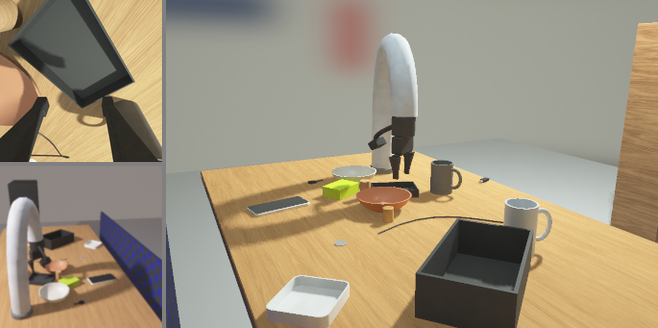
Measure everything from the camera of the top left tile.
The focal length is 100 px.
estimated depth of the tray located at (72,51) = 128 mm
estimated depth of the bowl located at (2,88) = 169 mm
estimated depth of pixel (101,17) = 108 mm
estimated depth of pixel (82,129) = 241 mm
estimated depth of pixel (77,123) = 228 mm
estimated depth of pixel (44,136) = 262 mm
